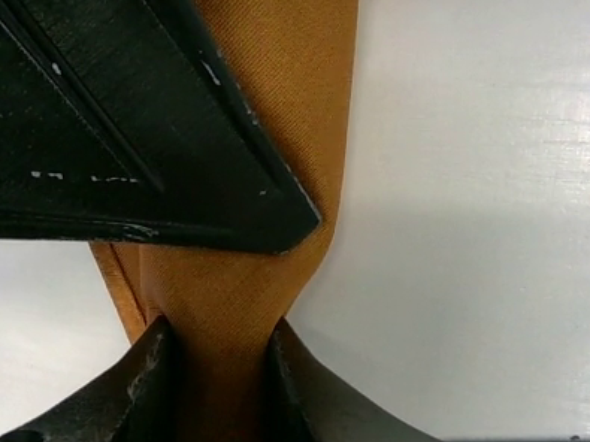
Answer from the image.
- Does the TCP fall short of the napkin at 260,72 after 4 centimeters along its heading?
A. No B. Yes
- A.
